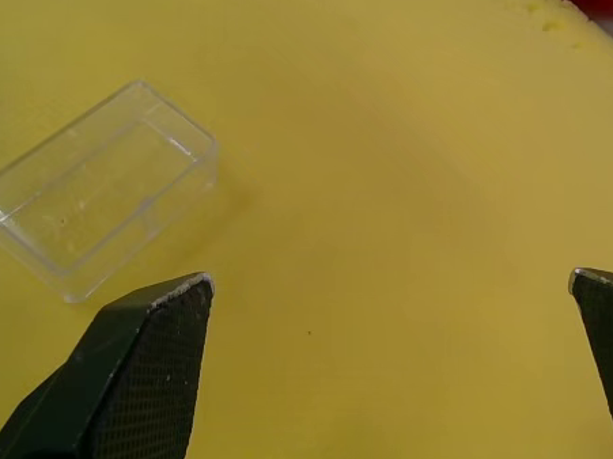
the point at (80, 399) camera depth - 6 cm
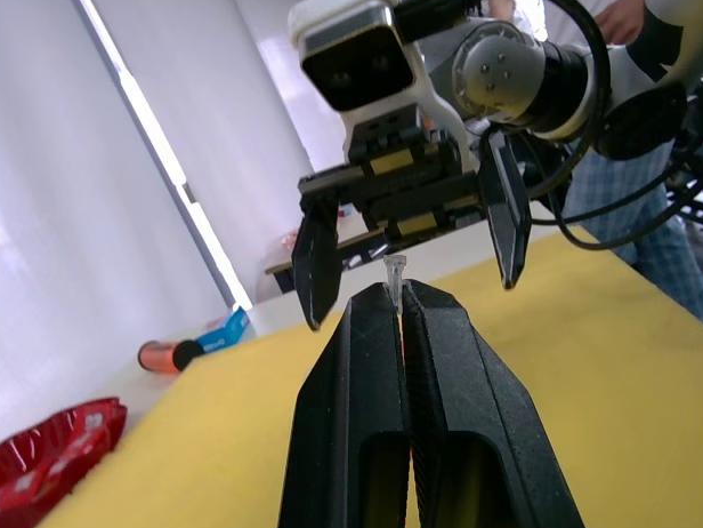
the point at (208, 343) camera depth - 68 cm
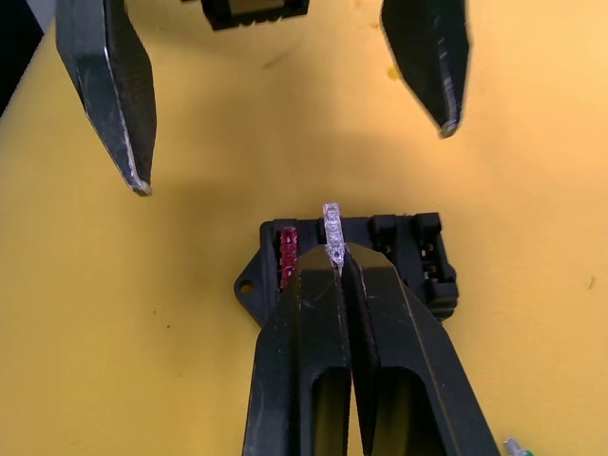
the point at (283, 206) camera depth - 15 cm
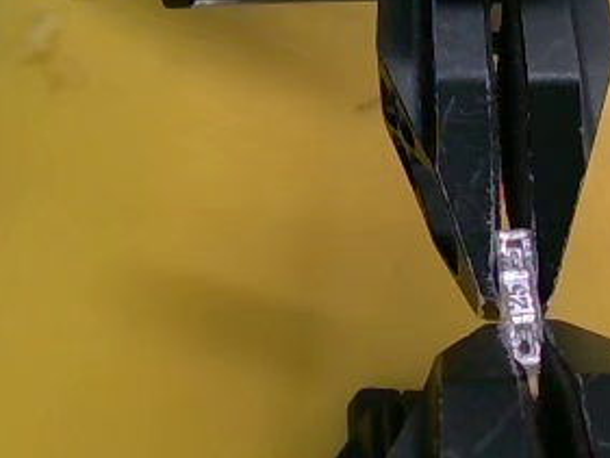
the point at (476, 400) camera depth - 7 cm
